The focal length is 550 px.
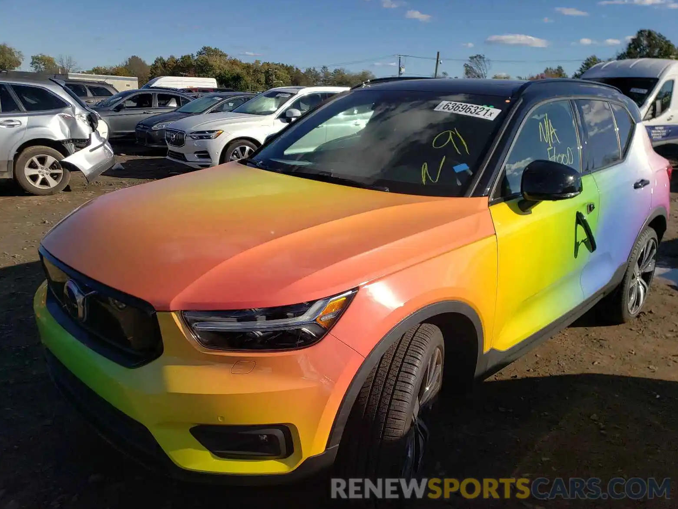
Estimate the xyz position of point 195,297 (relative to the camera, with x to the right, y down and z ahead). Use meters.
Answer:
(-0.47, 0.14, 1.81)

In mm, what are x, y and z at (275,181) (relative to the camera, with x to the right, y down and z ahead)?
(-341, -391, 2931)

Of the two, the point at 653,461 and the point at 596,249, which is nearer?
the point at 653,461

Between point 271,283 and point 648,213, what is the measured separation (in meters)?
3.23

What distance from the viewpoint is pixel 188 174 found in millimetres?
3333

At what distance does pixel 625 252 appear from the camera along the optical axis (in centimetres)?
374

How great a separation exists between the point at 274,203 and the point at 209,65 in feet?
206

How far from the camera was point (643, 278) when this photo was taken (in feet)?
14.4

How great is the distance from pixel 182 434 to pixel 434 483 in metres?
1.26

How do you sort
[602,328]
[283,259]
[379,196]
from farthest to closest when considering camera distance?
[602,328], [379,196], [283,259]

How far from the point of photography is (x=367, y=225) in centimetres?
227

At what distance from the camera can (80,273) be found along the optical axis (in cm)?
210

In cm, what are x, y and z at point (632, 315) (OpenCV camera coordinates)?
(230, 48, 429)

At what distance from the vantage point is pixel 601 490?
8.22 ft

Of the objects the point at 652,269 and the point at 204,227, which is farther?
the point at 652,269

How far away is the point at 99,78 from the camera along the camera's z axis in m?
46.6

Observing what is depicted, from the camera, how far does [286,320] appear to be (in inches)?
71.3

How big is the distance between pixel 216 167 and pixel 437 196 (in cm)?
155

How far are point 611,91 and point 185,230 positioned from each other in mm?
3231

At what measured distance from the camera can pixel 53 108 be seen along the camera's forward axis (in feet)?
26.3

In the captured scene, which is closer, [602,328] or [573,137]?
[573,137]

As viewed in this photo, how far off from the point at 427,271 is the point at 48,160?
7667 mm

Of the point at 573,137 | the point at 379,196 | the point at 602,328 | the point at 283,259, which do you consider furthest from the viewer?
the point at 602,328
